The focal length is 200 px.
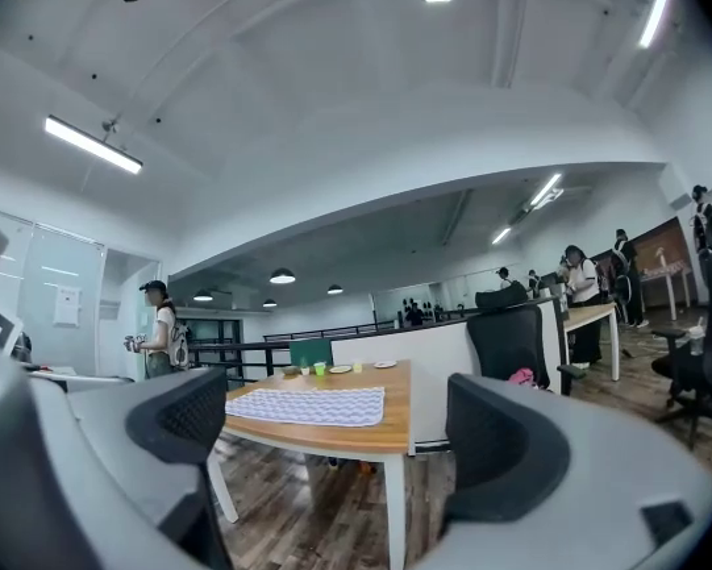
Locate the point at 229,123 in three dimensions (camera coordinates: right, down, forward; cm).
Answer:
(-158.1, -209.2, 179.3)

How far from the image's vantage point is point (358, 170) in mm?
1882

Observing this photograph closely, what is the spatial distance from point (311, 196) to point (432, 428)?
2447 mm

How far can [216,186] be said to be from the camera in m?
2.444

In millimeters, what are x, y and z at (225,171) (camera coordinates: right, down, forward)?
(-1987, -1757, 2417)

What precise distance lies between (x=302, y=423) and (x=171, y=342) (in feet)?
5.156

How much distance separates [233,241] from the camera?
2.235 meters

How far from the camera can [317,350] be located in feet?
5.507

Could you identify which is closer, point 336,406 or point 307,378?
point 336,406

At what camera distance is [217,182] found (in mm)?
2445

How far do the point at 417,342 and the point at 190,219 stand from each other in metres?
3.773

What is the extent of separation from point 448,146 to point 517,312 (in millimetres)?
1651

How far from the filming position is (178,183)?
91.06 inches

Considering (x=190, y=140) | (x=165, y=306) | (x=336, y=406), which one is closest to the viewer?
(x=336, y=406)

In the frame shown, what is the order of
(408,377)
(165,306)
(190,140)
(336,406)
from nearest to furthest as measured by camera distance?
(336,406), (408,377), (165,306), (190,140)

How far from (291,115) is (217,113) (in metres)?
0.958

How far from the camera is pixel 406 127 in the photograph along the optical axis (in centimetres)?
179.4

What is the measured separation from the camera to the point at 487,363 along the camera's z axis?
1.216m

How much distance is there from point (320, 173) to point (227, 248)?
1536mm

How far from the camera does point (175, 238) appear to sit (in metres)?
2.705

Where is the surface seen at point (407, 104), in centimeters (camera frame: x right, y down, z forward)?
(65.1, -208.3, 180.2)

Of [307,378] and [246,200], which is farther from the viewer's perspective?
[246,200]
